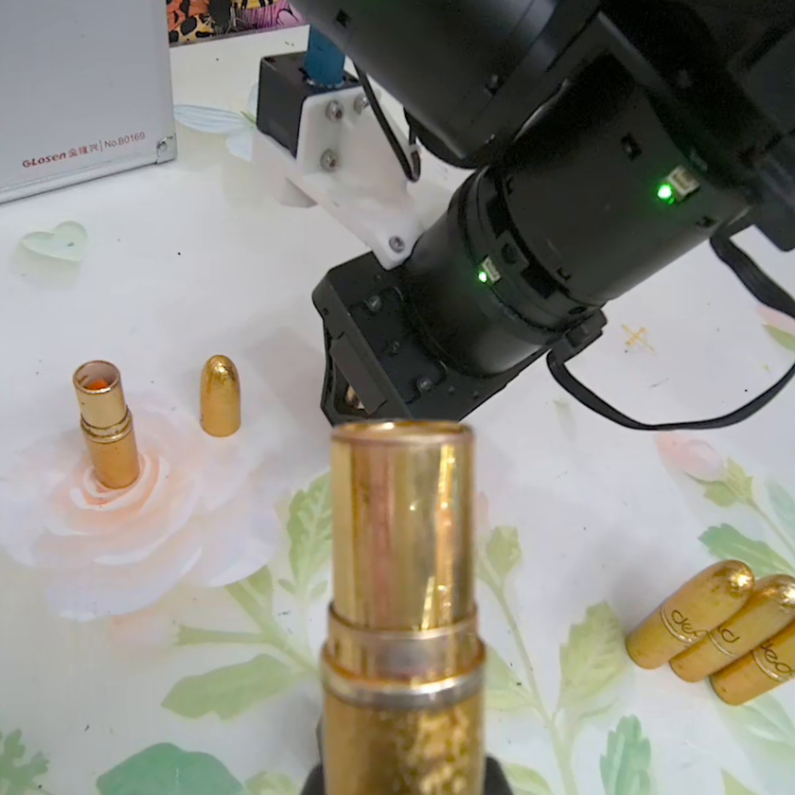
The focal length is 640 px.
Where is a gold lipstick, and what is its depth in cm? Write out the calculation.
Pixel: (400, 653)
Edge pixels: (323, 708), (482, 709)
Size in pixels = √((482 − 323)² + (709 − 708)²) = 159 px
Real size ≈ 1.7 cm
Distance = focal length × real size / size in pixels = 640 × 1.7 / 159 = 6.8 cm
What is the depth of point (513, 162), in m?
0.185
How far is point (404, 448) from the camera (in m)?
0.064
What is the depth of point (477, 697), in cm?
6.8
